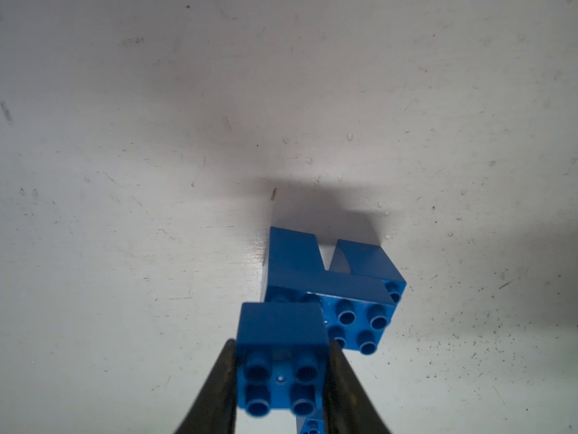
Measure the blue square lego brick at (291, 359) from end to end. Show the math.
Actual size ≈ 3.1 cm
Edges: (236, 359), (327, 359)
Apparent size = 327 − 236 = 91 px
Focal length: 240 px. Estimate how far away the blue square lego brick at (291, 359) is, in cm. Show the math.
Distance = focal length × actual size ÷ apparent size = 240 × 3.1 ÷ 91 = 8.2 cm
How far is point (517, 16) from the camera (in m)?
0.122
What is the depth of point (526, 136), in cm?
14.3
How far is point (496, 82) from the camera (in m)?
0.133
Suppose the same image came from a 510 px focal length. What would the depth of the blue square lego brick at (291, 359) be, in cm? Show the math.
Distance = focal length × actual size ÷ apparent size = 510 × 3.1 ÷ 91 = 17.4 cm
